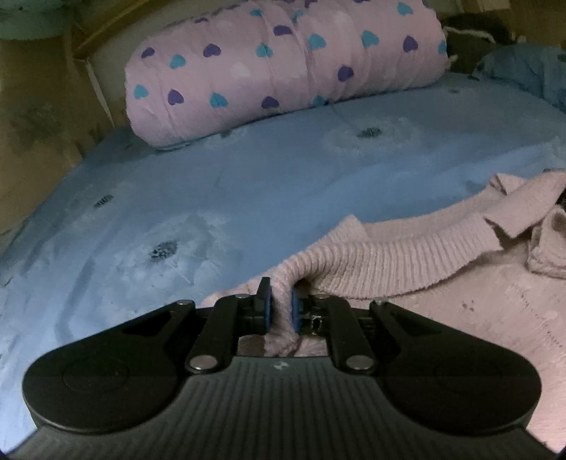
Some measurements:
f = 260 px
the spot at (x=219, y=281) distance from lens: 22.1 cm
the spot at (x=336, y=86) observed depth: 54.9 cm
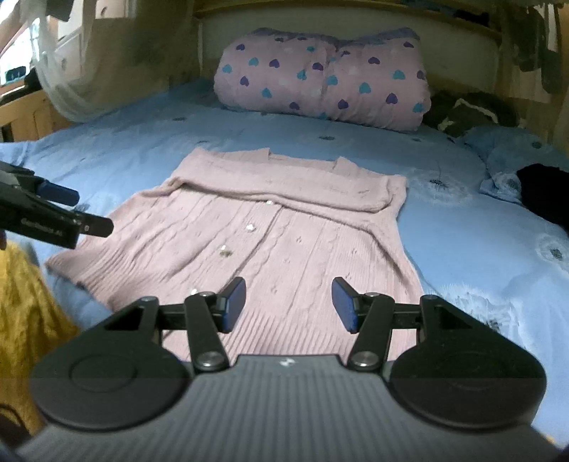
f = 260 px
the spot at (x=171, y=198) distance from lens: 40.9 cm
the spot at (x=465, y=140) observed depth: 84.6 cm
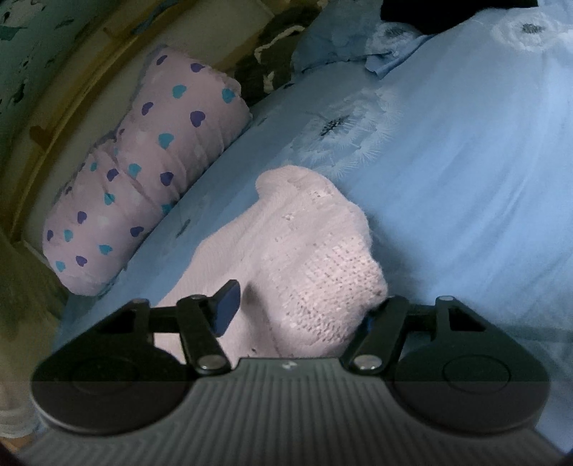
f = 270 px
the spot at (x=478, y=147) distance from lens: 14.2 cm
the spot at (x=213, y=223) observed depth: 38.1 cm
